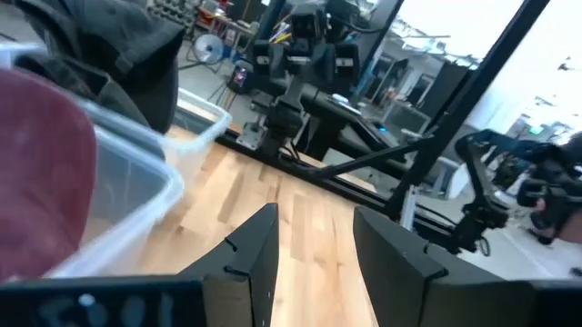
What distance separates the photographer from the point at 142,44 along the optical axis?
1.419 feet

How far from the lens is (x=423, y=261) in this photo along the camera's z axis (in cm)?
6.6

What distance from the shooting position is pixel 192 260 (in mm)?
407

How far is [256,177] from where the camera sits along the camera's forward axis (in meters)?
0.700

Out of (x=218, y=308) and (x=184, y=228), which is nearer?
(x=218, y=308)

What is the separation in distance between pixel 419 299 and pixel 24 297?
0.223 feet

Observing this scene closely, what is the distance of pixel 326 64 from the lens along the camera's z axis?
516 millimetres

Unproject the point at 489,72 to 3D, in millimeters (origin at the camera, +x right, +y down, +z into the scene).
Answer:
(404, -195, 601)

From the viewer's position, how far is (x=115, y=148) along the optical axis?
0.341 m

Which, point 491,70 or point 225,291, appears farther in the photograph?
point 491,70

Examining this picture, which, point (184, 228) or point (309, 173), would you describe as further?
point (309, 173)

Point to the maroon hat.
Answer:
[36,173]

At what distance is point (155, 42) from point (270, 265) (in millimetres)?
463

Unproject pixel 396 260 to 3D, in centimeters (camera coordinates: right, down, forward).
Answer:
(2.6, 2.3, 7.3)

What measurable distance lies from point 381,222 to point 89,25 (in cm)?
50.2

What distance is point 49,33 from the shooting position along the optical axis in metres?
0.397

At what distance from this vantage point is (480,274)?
6.1cm

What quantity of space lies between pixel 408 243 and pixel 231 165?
0.645 m
